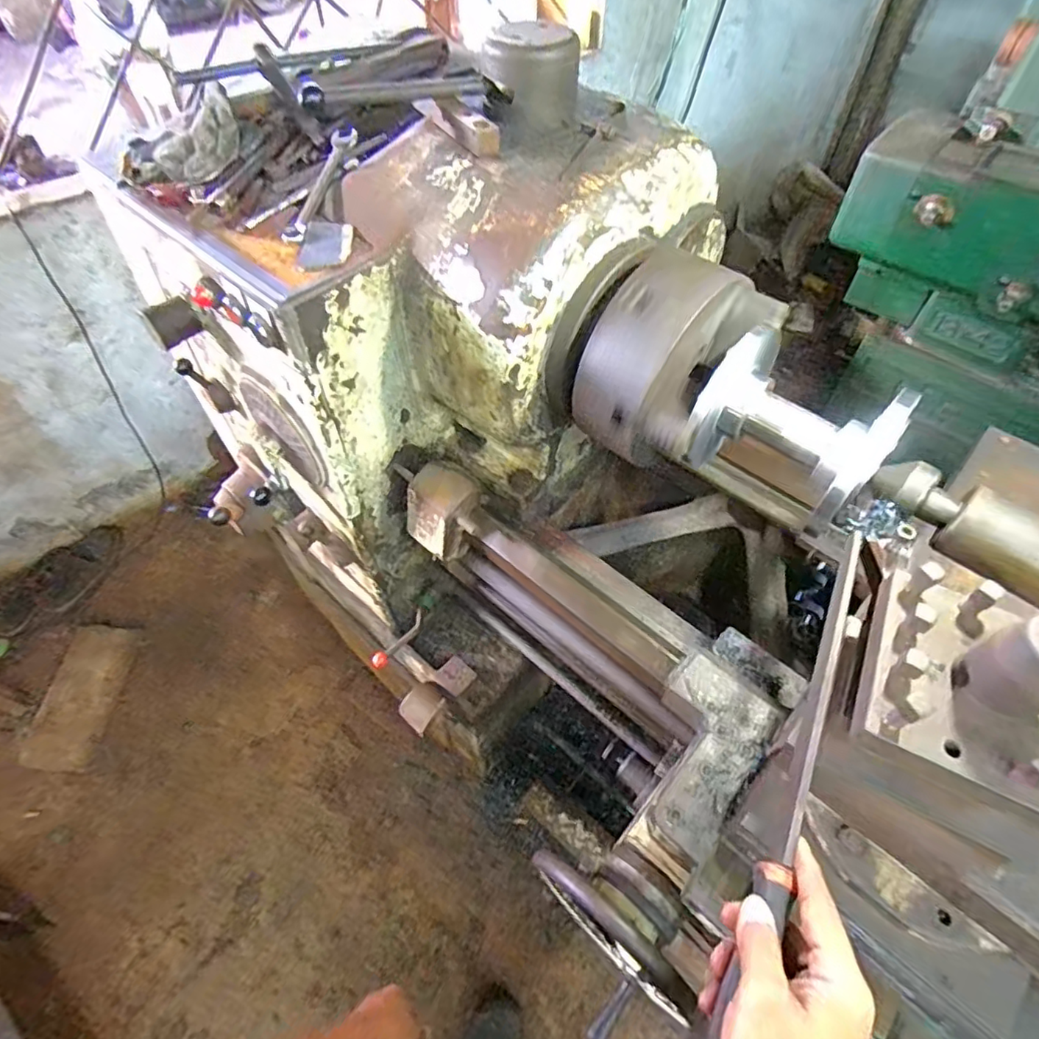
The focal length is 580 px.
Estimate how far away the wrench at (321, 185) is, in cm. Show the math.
Opposite edges: (350, 127), (291, 242)
Physical span across the line of sight ~ 14.7 cm
Span in pixels = sqrt((350 - 291)**2 + (242 - 127)**2) = 129 px
Depth = focal length * physical span / span in pixels = 580 * 14.7 / 129 = 66.1 cm
